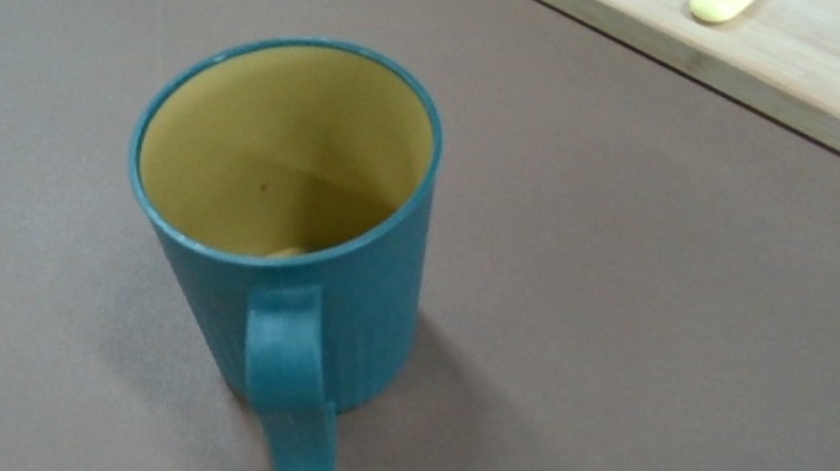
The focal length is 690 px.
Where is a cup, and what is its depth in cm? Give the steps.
Position in the image: (286, 156)
Edges: (235, 47), (394, 376)
Apparent size = √((394 − 235)² + (376 − 47)²) = 365 px
True size ≈ 11.5 cm
Depth = focal length × true size / apparent size = 690 × 11.5 / 365 = 21.7 cm
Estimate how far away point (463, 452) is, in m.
0.23
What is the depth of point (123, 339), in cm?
25.9
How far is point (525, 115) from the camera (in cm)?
31.9
